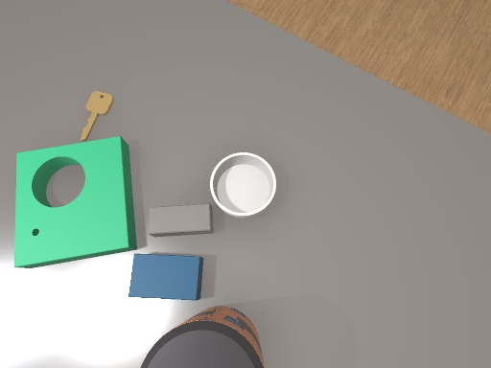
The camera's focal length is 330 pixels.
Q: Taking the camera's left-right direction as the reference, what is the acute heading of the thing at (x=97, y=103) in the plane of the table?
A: Roughly 73 degrees
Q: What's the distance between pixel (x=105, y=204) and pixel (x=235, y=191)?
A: Roughly 4.5 in
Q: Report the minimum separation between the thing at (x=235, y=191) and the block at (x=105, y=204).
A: Roughly 3.0 in
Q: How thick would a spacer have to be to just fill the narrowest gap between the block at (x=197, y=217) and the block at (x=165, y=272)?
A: Roughly 0.7 in
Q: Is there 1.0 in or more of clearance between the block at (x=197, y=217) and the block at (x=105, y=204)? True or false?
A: False
